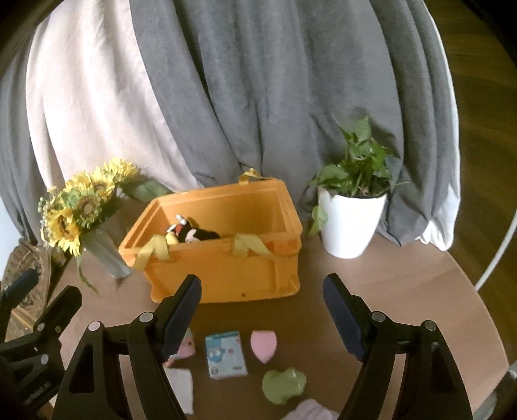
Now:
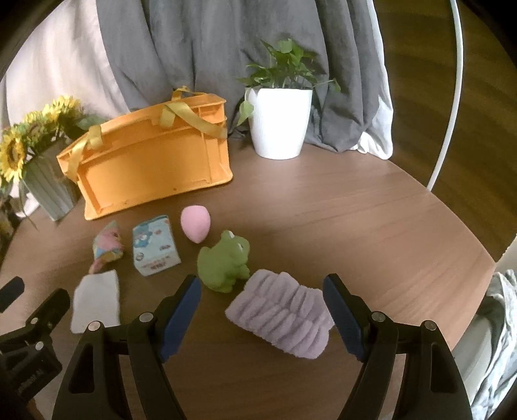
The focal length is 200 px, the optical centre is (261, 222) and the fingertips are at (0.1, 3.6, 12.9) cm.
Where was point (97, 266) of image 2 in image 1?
[172, 361]
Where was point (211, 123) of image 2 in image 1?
[284, 255]
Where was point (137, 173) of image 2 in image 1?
[207, 280]
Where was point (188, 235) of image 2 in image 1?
[257, 356]
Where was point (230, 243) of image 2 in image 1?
[292, 381]
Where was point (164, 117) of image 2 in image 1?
[237, 247]
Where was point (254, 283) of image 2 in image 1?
[304, 411]
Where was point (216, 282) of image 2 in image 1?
[276, 401]
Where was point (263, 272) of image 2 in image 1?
[312, 404]
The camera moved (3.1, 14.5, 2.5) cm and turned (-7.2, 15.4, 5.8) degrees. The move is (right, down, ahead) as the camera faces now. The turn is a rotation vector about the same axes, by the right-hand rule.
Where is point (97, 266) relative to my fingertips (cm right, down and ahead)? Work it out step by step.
Same point in image 1: (172, 361)
Lens distortion: too large to triangulate
Depth by eye ≈ 18.3 cm
Right of the camera ≈ -20.7 cm
Down from the camera ≈ 5.5 cm
Offset = (right, down, depth) - fingertips = (-20.7, 5.5, 18.3) - (0.1, 3.6, 12.9) = (-20.8, 1.9, 5.4) cm
Between the fingers? no
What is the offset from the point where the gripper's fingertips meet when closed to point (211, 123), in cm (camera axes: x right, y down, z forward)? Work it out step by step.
Same point in image 1: (284, 255)
Lens distortion: too large to triangulate
Depth by eye ≈ 23.8 cm
Right of the camera ≈ -6.7 cm
Down from the camera ≈ -13.2 cm
Offset = (right, down, depth) - fingertips = (-6.7, -13.2, 23.8) - (0.1, 3.6, 12.9) = (-6.8, -16.8, 10.9) cm
Between the fingers? no
